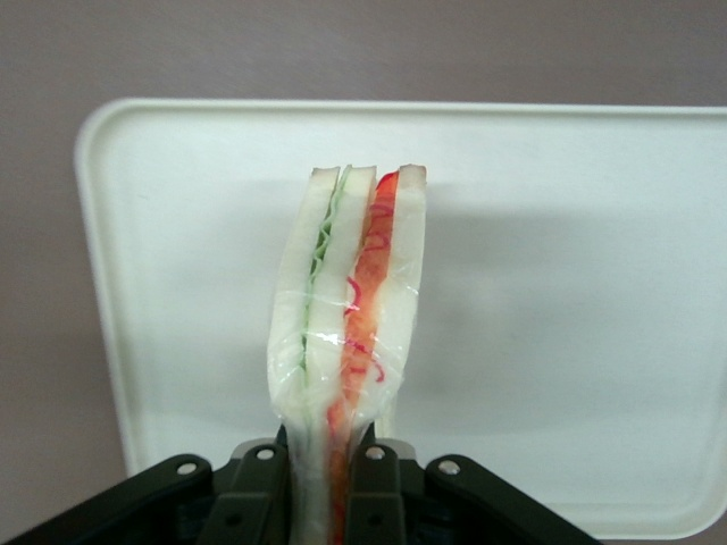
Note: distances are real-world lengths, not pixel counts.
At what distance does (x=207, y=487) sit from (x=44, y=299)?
0.686 ft

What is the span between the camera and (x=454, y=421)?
27.4 centimetres

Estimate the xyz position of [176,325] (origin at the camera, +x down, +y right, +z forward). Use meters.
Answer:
(0.027, -0.111, 0.256)

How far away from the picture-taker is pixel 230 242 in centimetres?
24.2

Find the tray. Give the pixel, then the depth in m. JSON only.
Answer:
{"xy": [590, 284], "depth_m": 0.249}

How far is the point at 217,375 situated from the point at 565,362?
209 millimetres

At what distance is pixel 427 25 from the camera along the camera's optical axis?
0.213 metres

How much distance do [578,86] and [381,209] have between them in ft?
0.434

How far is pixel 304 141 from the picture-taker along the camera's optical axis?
0.227m

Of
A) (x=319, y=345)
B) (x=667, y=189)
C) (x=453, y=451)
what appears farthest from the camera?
(x=453, y=451)

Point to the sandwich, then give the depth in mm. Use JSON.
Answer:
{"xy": [348, 305], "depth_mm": 145}

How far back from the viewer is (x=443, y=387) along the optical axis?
267 millimetres

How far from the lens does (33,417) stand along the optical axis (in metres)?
0.274

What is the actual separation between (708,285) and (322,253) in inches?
9.05

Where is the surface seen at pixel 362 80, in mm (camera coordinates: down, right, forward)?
(-99, -2, 220)

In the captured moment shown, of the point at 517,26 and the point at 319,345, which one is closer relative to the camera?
the point at 319,345

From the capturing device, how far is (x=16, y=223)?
24.0cm

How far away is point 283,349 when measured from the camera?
14.0 cm

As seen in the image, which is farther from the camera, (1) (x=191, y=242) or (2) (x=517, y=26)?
(1) (x=191, y=242)
